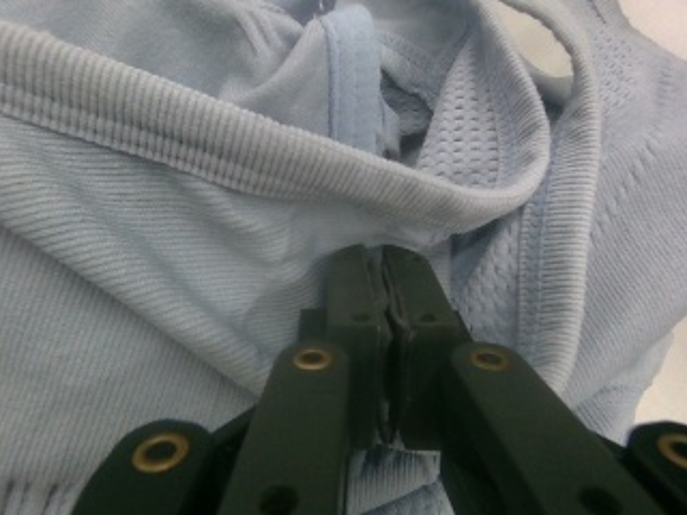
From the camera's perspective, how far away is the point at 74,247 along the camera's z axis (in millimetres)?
86

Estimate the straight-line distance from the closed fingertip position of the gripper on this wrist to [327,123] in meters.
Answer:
0.048

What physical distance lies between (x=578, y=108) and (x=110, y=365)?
0.127 m

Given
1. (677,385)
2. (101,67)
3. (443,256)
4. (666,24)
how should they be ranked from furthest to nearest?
(666,24), (677,385), (443,256), (101,67)

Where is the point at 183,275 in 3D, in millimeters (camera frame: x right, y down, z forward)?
(-34, 4, 96)

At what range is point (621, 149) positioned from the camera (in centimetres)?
12.6

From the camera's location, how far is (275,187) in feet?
0.307

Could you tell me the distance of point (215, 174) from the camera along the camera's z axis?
90 mm

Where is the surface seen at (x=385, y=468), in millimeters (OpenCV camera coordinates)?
(8, 43, 95)

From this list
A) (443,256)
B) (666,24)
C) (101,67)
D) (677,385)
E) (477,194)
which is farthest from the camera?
(666,24)

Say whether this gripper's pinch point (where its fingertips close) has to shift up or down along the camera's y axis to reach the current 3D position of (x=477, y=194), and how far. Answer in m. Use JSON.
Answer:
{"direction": "up", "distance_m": 0.021}

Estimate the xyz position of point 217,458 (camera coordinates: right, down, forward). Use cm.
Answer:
(-1.6, 2.6, 6.0)

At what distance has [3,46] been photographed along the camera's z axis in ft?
0.246

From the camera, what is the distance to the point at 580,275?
0.097 meters

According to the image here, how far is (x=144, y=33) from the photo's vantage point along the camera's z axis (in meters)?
0.155

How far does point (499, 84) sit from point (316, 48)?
0.167 feet

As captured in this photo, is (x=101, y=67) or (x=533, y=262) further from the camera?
(x=533, y=262)

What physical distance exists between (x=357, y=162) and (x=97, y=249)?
5.3 centimetres

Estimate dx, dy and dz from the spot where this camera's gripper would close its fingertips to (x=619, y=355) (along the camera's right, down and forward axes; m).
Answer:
(0.062, 0.017, 0.003)

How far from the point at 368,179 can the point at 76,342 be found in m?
0.069

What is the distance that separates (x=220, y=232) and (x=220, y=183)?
0.011m

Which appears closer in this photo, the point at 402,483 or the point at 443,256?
the point at 402,483

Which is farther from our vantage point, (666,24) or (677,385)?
(666,24)

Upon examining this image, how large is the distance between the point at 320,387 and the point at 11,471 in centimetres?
7.3

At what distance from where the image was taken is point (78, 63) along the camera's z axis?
0.253ft

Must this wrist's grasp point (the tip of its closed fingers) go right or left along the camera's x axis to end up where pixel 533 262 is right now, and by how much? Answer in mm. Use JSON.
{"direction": "right", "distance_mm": 36}

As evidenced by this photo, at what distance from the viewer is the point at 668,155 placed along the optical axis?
0.418 ft
